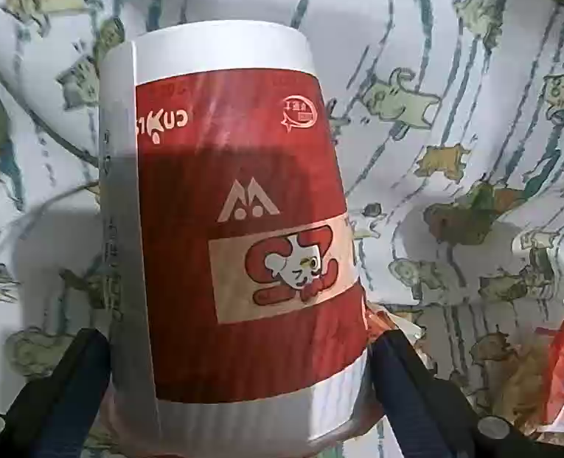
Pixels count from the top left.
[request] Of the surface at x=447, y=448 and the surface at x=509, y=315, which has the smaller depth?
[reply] the surface at x=447, y=448
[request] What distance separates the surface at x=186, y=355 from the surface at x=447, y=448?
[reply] 2.2 in
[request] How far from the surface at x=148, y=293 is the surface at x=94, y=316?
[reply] 6.4 in
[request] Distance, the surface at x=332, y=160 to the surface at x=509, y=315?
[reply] 11.5 in
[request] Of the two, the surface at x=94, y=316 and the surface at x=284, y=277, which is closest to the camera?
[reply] the surface at x=284, y=277
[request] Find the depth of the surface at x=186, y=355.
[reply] 3.7 in
